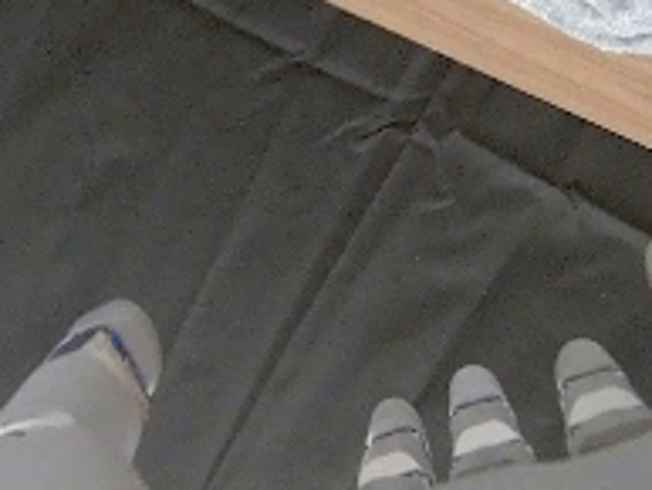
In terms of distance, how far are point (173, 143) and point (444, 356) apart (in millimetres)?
285

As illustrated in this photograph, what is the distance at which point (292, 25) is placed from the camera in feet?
2.063

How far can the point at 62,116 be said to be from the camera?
69.3cm

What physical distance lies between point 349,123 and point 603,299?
21.9 centimetres

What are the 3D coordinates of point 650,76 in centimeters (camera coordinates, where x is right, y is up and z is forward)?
(17.1, 8.1, 42.2)

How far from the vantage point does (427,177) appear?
56.5 cm

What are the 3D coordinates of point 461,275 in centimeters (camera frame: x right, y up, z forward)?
(9.4, -2.1, 54.4)

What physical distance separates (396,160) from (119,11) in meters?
0.307

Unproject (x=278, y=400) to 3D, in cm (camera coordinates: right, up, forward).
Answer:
(-3.8, -11.0, 56.7)

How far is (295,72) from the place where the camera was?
617 mm

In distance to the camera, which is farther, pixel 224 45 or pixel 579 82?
pixel 224 45

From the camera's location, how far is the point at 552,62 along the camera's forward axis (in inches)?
18.75

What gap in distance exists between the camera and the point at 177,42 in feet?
2.181

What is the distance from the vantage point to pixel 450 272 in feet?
1.794

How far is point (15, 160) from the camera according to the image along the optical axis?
2.303ft

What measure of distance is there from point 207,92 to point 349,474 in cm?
31.5

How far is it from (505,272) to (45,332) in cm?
39.8

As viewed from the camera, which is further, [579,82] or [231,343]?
[231,343]

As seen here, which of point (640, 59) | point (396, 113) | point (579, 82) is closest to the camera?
point (640, 59)

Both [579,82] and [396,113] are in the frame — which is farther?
[396,113]

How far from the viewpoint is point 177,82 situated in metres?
0.655

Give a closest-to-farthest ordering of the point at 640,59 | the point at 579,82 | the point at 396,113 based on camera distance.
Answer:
the point at 640,59 < the point at 579,82 < the point at 396,113

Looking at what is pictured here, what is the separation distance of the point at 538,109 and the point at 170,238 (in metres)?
0.302
